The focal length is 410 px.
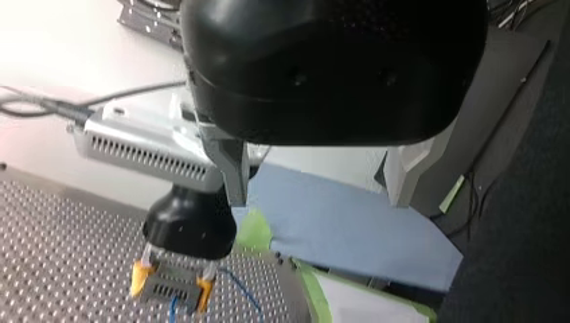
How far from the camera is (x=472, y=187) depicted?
1201mm

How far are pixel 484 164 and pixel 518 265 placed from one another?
0.539m

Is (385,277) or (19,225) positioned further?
(385,277)

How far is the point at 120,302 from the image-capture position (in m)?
0.470

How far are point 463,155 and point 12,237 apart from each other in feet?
3.732

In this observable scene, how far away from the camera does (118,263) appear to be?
54.8 cm

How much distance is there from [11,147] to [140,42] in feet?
1.506

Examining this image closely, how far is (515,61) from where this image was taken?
3.829 ft

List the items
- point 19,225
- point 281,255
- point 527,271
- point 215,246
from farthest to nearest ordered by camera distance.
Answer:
point 281,255 > point 527,271 > point 19,225 > point 215,246

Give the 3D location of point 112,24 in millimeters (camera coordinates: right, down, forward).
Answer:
(-510, -429, 1180)

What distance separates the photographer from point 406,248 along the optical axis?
1.048m

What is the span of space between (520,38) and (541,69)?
0.117 m

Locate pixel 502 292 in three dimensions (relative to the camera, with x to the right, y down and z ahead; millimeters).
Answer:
(372, 207, 718)

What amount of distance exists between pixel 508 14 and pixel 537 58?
0.232m

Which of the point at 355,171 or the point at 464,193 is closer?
the point at 464,193

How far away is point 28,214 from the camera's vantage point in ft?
1.863

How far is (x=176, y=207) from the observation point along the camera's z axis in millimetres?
306

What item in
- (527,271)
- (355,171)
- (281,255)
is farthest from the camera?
(355,171)

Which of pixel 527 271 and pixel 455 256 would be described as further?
pixel 455 256

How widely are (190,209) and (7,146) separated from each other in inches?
35.95

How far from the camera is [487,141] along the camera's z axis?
1206 millimetres

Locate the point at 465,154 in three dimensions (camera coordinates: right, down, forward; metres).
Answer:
(0.528, -0.060, 1.228)

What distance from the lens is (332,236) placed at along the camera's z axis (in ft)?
3.185
